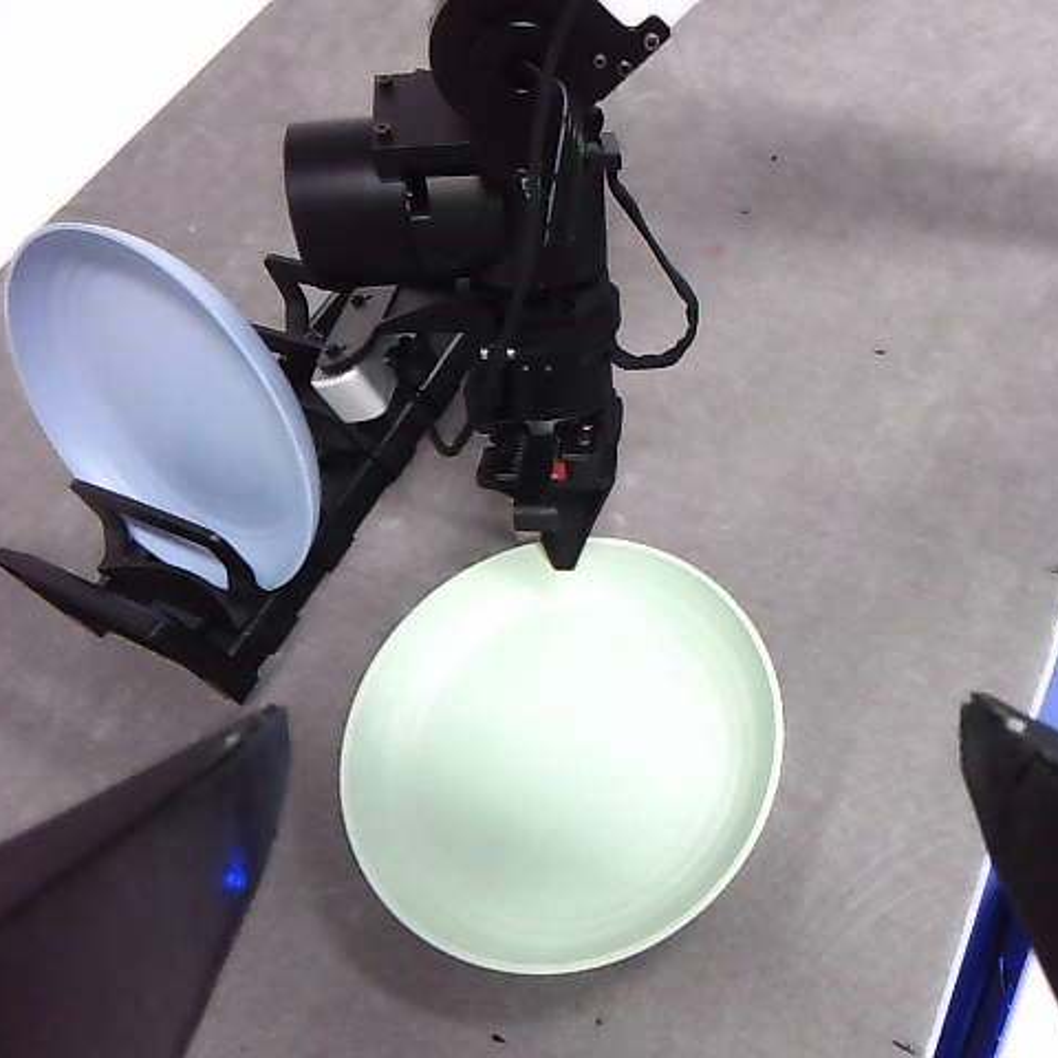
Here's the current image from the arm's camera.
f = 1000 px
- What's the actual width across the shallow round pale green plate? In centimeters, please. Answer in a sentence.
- The physical width of the shallow round pale green plate comes out to 20.0 cm.
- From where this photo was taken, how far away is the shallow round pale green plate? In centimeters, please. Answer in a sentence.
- Relative to the camera, the shallow round pale green plate sits at a depth of 46.1 cm.
